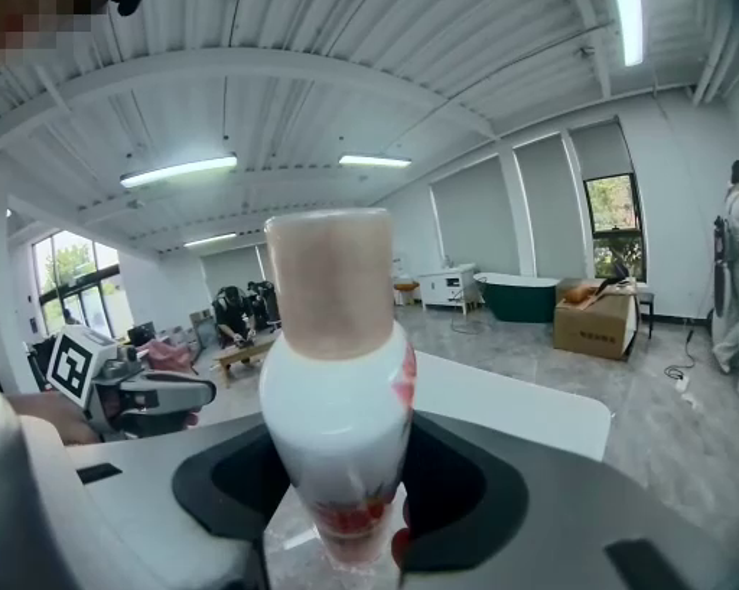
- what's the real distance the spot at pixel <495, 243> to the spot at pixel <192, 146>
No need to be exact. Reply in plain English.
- Straight line: 4.3 m.
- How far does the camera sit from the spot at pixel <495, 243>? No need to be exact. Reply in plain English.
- About 3.4 m.
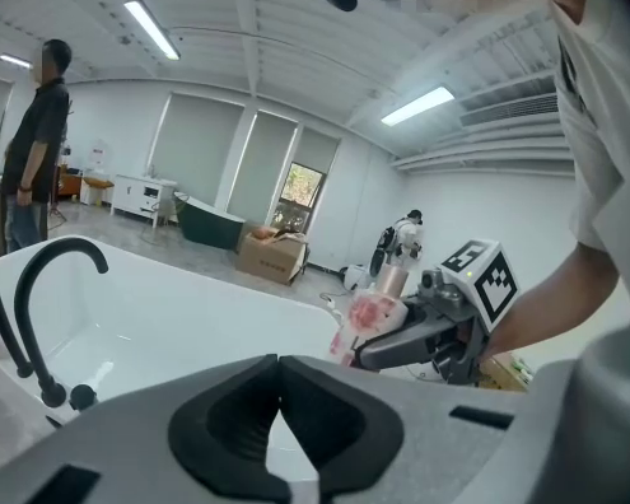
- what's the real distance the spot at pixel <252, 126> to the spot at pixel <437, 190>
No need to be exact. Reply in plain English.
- Straight line: 3.4 m.
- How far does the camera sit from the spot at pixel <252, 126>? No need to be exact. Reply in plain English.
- About 3.0 m.
